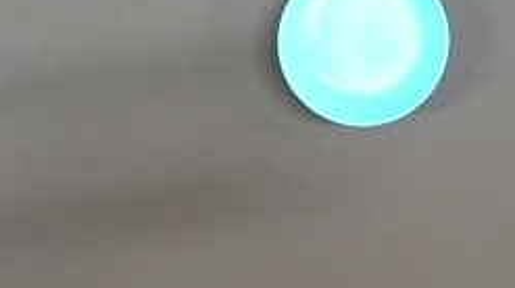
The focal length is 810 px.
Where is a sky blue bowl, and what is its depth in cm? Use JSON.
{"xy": [365, 38], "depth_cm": 59.7}
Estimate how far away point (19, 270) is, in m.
0.650
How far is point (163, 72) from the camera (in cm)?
61.3
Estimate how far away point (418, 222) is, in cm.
63.8
